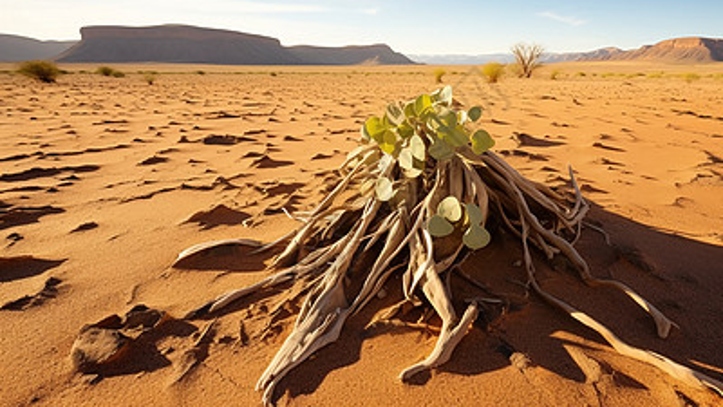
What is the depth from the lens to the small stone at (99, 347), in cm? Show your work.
Edges: (70, 349), (128, 349)
True size across the view ~ 14.3 cm
Size in the image = 128 - 70 = 58 px
Focal length ~ 390 px
Distance = focal length * true size / size in the image = 390 * 14.3 / 58 = 96.2 cm
